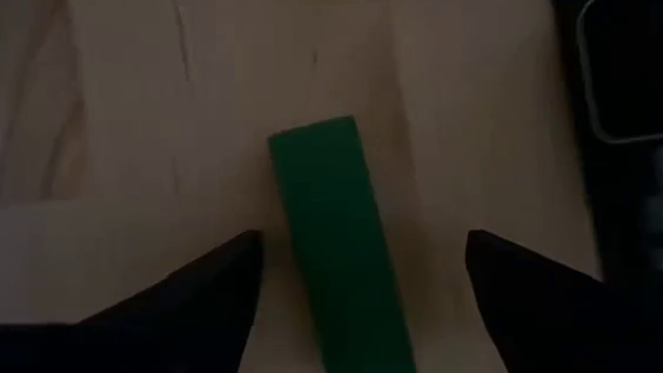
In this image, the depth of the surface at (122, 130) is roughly 4 in.
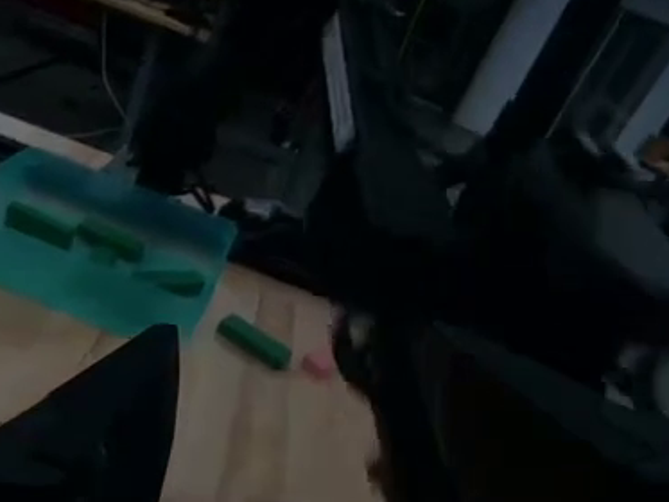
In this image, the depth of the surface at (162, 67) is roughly 114 in.
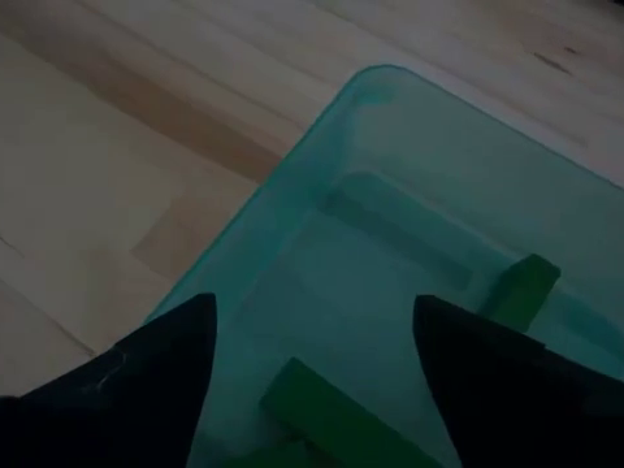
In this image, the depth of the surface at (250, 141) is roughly 10 in.
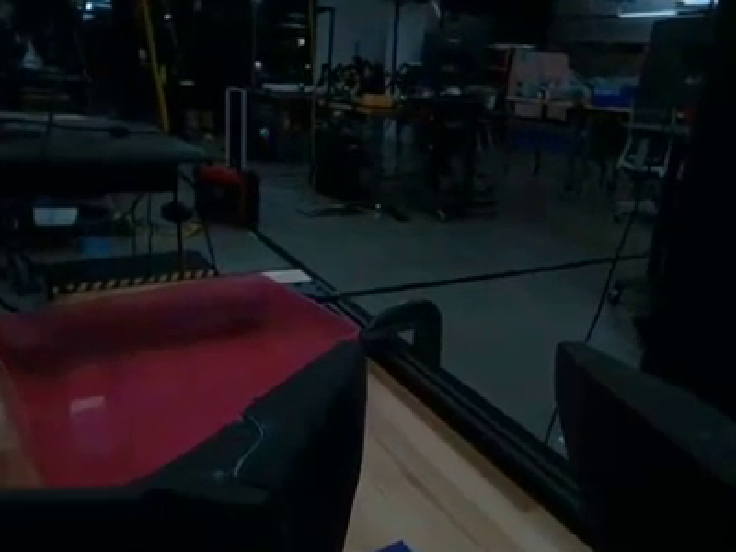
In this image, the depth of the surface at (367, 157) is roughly 191 in.
